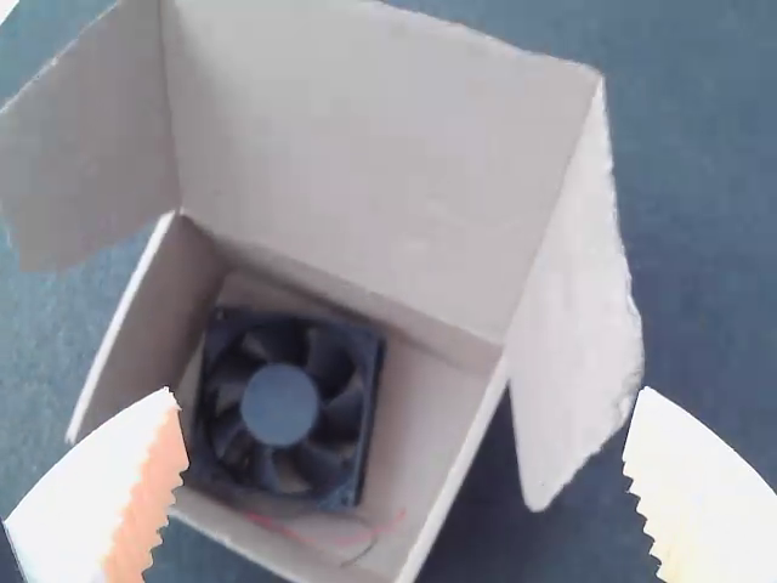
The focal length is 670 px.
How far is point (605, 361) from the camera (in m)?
0.17
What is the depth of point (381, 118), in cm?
22.1
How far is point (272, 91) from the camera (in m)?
0.23
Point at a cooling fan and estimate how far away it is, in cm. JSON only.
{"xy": [285, 407], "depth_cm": 32.5}
